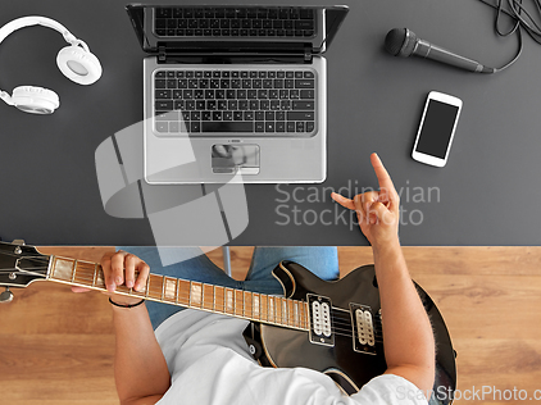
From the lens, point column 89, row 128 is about 80.2 centimetres away.
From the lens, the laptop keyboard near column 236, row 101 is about 78.5 centimetres away.
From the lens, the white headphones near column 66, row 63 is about 75.3 centimetres away.
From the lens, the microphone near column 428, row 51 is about 79.7 centimetres away.
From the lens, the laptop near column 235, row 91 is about 78.4 centimetres away.
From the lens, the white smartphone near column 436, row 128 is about 80.6 centimetres away.
